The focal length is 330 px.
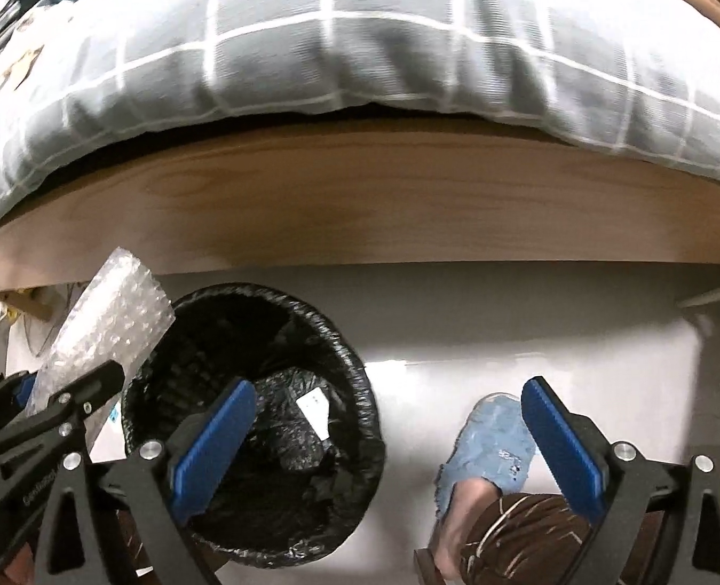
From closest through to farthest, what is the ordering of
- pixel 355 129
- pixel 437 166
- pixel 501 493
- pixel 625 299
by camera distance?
pixel 355 129
pixel 437 166
pixel 501 493
pixel 625 299

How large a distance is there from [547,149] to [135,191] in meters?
0.27

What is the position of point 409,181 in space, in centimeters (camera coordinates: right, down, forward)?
(3.0, -6.9, 19.6)

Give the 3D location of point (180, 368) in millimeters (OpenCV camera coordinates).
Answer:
(-218, 90, 346)

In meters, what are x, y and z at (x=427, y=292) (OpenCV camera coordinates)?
(0.116, -0.001, 0.559)

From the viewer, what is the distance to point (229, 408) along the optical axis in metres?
0.09

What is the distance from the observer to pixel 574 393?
1.571 ft

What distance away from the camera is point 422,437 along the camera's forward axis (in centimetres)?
48.7

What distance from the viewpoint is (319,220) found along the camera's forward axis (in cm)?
24.0

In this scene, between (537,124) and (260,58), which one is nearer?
(260,58)

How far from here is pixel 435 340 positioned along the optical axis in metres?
0.53

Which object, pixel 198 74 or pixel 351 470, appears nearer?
pixel 198 74

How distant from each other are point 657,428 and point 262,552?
742 millimetres

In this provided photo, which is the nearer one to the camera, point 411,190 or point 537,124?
point 537,124

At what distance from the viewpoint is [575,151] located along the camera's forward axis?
6.00 inches

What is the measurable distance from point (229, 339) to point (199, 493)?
341 mm

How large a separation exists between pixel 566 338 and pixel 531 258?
0.31 metres

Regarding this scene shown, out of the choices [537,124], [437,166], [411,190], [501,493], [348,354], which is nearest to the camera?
[537,124]

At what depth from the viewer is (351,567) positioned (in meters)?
0.43

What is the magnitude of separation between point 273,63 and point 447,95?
2.81 inches

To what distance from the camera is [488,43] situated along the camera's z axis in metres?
0.10

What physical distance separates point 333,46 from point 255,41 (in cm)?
3.1

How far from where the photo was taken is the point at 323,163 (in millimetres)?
181
